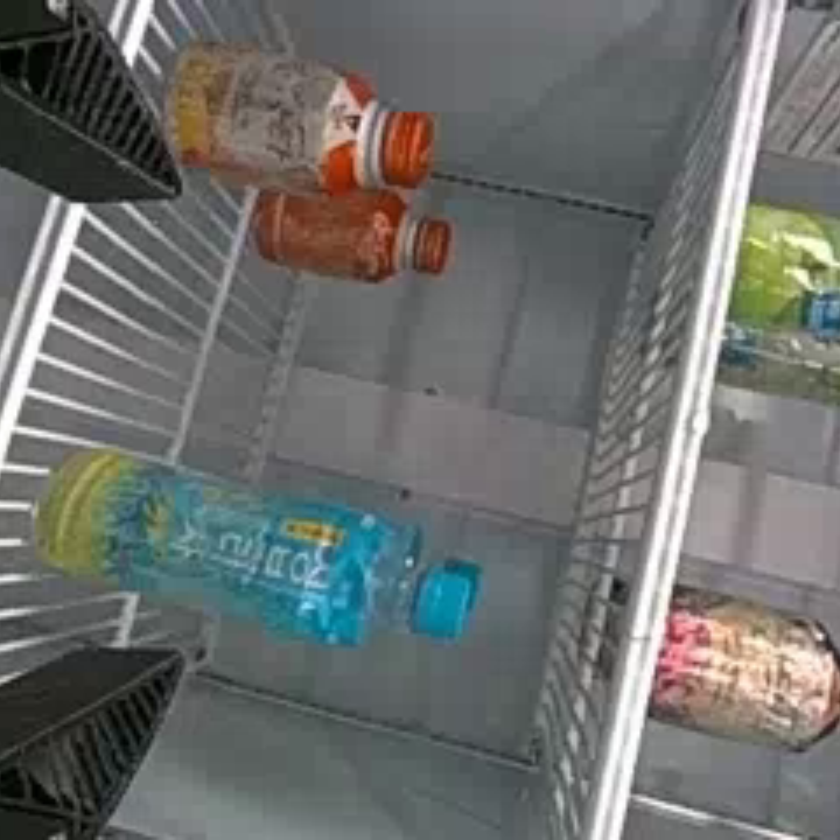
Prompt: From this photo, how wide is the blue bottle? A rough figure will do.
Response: 5 centimetres

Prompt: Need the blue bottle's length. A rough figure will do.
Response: 21 centimetres

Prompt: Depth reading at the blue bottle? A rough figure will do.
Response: 34 centimetres

